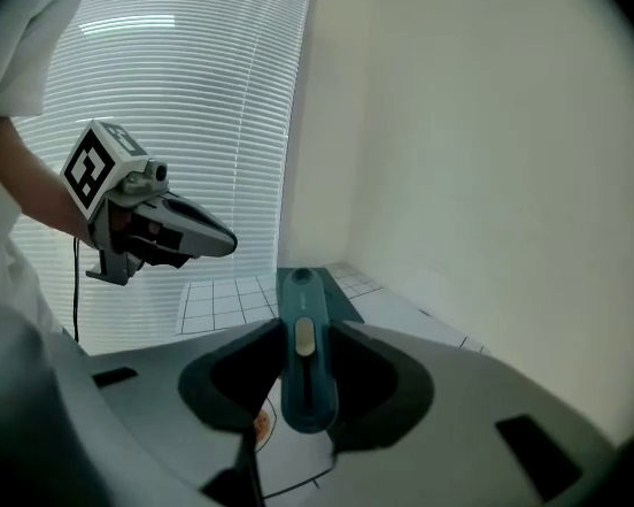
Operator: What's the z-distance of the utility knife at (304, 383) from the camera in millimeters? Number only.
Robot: 85
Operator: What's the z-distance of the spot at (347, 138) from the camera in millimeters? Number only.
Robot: 568
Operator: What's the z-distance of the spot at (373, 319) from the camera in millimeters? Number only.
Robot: 421
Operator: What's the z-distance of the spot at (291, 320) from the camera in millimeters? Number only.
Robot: 107
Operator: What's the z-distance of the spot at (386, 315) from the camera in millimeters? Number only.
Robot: 435
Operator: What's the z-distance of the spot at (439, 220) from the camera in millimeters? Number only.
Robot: 408
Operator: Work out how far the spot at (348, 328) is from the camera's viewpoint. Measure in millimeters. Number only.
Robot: 93
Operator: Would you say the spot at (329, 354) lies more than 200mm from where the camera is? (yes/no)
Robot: no
